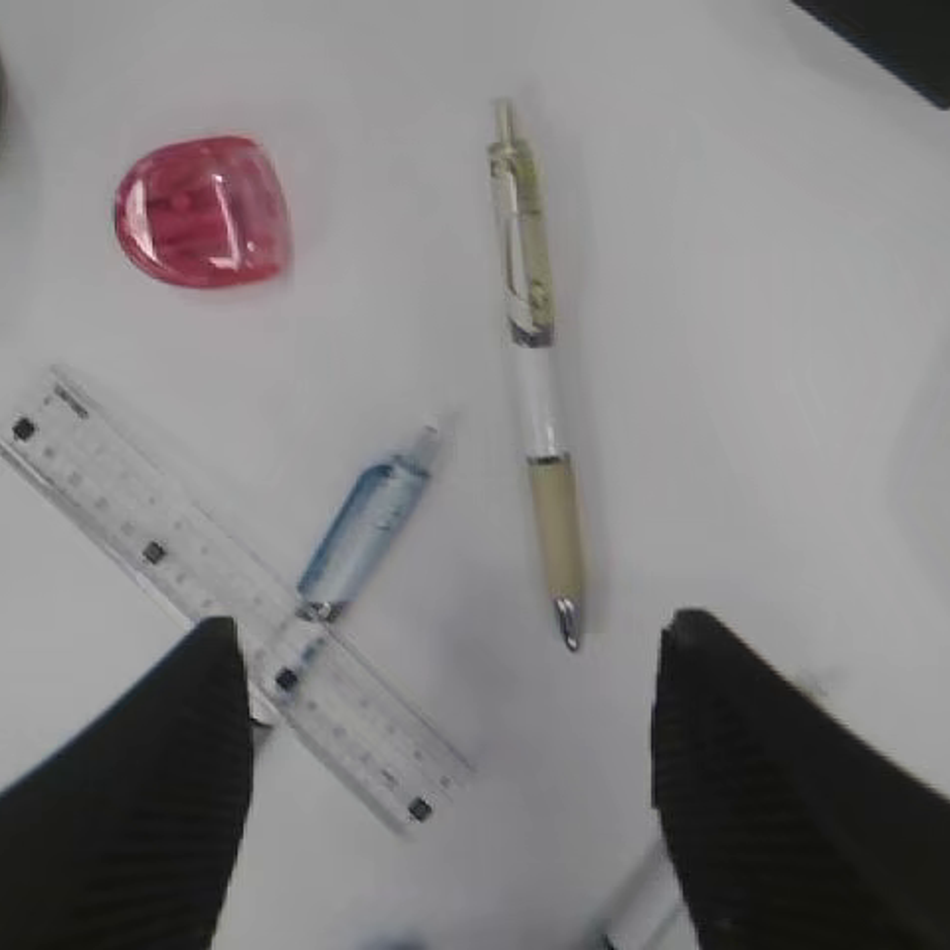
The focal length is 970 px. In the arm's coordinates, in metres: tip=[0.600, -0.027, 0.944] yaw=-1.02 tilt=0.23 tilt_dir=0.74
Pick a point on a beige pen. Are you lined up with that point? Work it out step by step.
Beige pen: pixel (537, 379)
Going straight down, the gripper lands at: (461, 418)
Gap right in the picture ~ 0.021 m
Gap up in the picture ~ 0.013 m
Picture right, in the arm's axes = (cos(yaw), sin(yaw)) = (cos(-1.02), sin(-1.02)) = (0.523, -0.852)
Picture up, in the arm's axes = (-sin(yaw), cos(yaw)) = (0.852, 0.523)
Move = gap right * picture right + gap up * picture up = 0.021 * (0.523, -0.852) + 0.013 * (0.852, 0.523) = (0.022, -0.011) m
Goal = tip + move = (0.600, -0.027) + (0.022, -0.011) = (0.622, -0.038) m
Distance to move = sqrt(0.022**2 + (-0.011)**2) = 0.025 m
Lined up (within 0.02 m)? 0.025 >= 0.02, so no
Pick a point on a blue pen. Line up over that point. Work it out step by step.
Blue pen: pixel (375, 533)
Going straight down, the gripper lands at: (461, 418)
Gap right in the picture ~ -0.023 m
Gap up in the picture ~ -0.030 m
Picture right, in the arm's axes = (cos(yaw), sin(yaw)) = (cos(-1.02), sin(-1.02)) = (0.523, -0.852)
Picture up, in the arm's axes = (-sin(yaw), cos(yaw)) = (0.852, 0.523)
Move = gap right * picture right + gap up * picture up = -0.023 * (0.523, -0.852) + (-0.030) * (0.852, 0.523) = (-0.038, 0.004) m
Goal = tip + move = (0.600, -0.027) + (-0.038, 0.004) = (0.562, -0.023) m
Distance to move = sqrt((-0.038)**2 + 0.004**2) = 0.038 m
Lined up before the move (within 0.02 m)? 0.038 >= 0.02, so no
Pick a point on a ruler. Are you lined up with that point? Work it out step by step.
Ruler: pixel (224, 592)
Going straight down, the gripper lands at: (461, 418)
Gap right in the picture ~ -0.067 m
Gap up in the picture ~ -0.050 m
Picture right, in the arm's axes = (cos(yaw), sin(yaw)) = (cos(-1.02), sin(-1.02)) = (0.523, -0.852)
Picture up, in the arm's axes = (-sin(yaw), cos(yaw)) = (0.852, 0.523)
Move = gap right * picture right + gap up * picture up = -0.067 * (0.523, -0.852) + (-0.050) * (0.852, 0.523) = (-0.078, 0.031) m
Goal = tip + move = (0.600, -0.027) + (-0.078, 0.031) = (0.522, 0.004) m
Distance to move = sqrt((-0.078)**2 + 0.031**2) = 0.084 m
Lined up (within 0.02 m)? 0.084 >= 0.02, so no
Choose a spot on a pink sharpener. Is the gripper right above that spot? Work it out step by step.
Pink sharpener: pixel (206, 212)
Going straight down, the gripper lands at: (461, 418)
Gap right in the picture ~ -0.066 m
Gap up in the picture ~ 0.056 m
Picture right, in the arm's axes = (cos(yaw), sin(yaw)) = (cos(-1.02), sin(-1.02)) = (0.523, -0.852)
Picture up, in the arm's axes = (-sin(yaw), cos(yaw)) = (0.852, 0.523)
Move = gap right * picture right + gap up * picture up = -0.066 * (0.523, -0.852) + 0.056 * (0.852, 0.523) = (0.013, 0.086) m
Goal = tip + move = (0.600, -0.027) + (0.013, 0.086) = (0.613, 0.059) m
Distance to move = sqrt(0.013**2 + 0.086**2) = 0.087 m
Lined up (within 0.02 m)? 0.087 >= 0.02, so no
